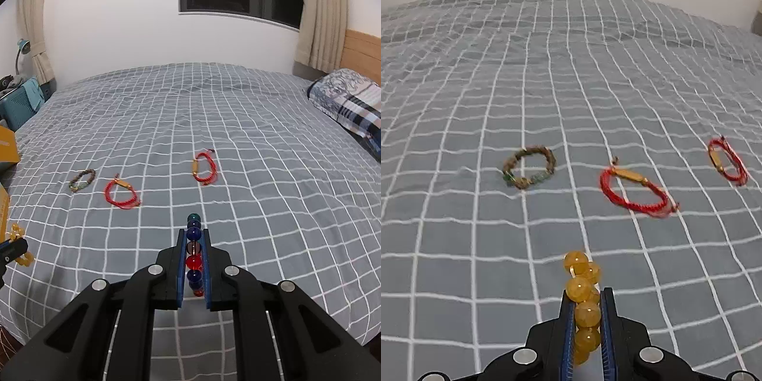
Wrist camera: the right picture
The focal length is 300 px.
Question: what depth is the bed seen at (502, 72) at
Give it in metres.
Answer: Approximately 0.521 metres.

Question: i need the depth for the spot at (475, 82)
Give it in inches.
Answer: Approximately 18.9 inches.

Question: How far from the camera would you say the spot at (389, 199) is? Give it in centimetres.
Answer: Approximately 25.8 centimetres.

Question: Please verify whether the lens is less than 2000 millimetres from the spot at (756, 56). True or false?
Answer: True.

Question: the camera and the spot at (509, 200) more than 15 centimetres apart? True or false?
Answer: True.

